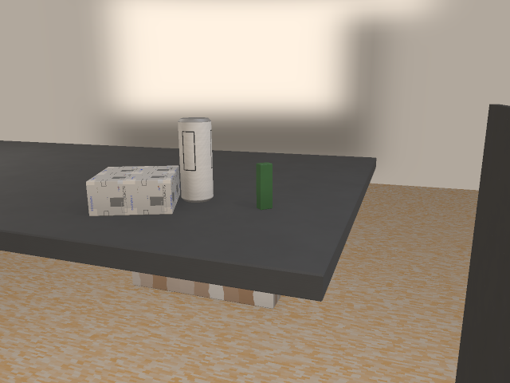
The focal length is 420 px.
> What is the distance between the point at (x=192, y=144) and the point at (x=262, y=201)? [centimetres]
14.2 cm
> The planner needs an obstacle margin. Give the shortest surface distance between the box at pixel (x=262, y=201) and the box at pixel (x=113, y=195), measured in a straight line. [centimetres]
12.6 cm
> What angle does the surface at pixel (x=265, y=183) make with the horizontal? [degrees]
90°
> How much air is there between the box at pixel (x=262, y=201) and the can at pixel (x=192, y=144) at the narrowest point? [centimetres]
8.7 cm
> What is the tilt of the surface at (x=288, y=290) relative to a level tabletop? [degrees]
90°
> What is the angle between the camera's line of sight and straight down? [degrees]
76°
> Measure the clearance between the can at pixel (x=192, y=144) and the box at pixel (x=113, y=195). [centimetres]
0.5 cm
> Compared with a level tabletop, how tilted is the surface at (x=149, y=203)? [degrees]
90°
